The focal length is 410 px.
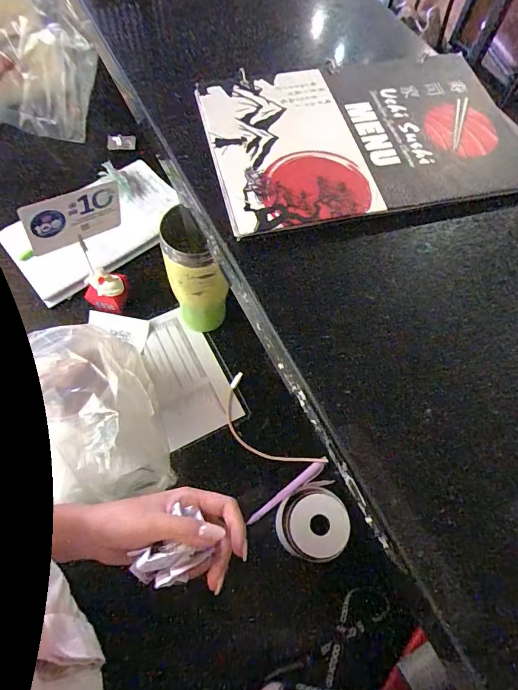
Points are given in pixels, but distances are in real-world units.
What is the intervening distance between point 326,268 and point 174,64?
1.675 ft

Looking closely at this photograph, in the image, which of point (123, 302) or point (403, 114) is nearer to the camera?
point (403, 114)

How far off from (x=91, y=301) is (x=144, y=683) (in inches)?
19.41

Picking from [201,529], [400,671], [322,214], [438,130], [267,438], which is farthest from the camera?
[267,438]

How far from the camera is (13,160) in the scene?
2.669 feet

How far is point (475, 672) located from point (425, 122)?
55.5 cm

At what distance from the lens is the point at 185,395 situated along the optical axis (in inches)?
23.29

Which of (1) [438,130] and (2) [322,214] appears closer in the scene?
(2) [322,214]

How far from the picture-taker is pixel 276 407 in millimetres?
585

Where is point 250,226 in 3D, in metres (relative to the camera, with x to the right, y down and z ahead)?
(-0.007, -0.097, 0.333)

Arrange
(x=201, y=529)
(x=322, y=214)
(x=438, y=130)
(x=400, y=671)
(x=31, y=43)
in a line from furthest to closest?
(x=31, y=43)
(x=400, y=671)
(x=438, y=130)
(x=322, y=214)
(x=201, y=529)

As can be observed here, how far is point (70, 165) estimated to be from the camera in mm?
827

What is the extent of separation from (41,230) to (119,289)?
137 millimetres

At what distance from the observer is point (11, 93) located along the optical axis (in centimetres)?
75.0

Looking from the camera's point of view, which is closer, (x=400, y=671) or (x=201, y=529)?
(x=201, y=529)

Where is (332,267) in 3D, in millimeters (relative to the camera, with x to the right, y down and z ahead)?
(65, -69, 360)

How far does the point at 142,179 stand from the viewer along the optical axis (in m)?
0.733

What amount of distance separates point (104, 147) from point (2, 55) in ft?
0.754

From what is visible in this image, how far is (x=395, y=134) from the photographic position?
15.16 inches

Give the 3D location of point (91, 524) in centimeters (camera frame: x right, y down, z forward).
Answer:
(-13.9, 14.9, 33.8)

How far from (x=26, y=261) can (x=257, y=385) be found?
0.435 meters

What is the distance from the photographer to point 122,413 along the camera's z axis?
0.451 metres

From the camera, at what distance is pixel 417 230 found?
35.6 centimetres
